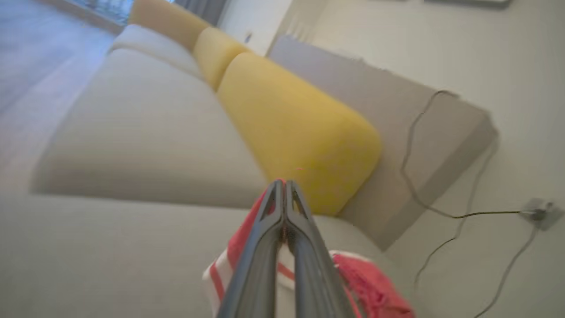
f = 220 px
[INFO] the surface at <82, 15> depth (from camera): 243 centimetres
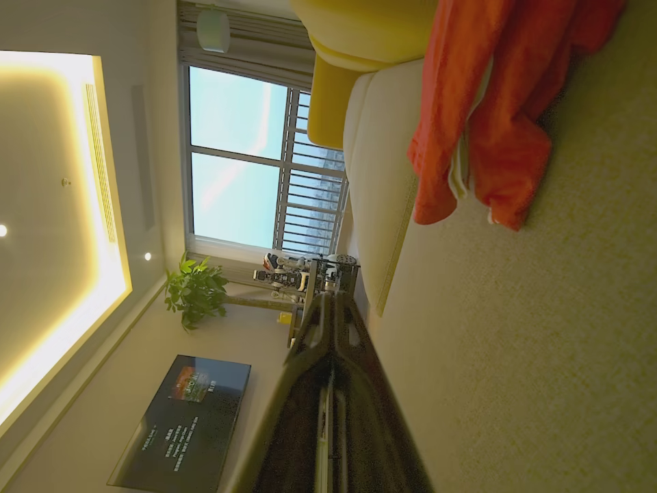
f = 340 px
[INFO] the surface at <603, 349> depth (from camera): 14 centimetres
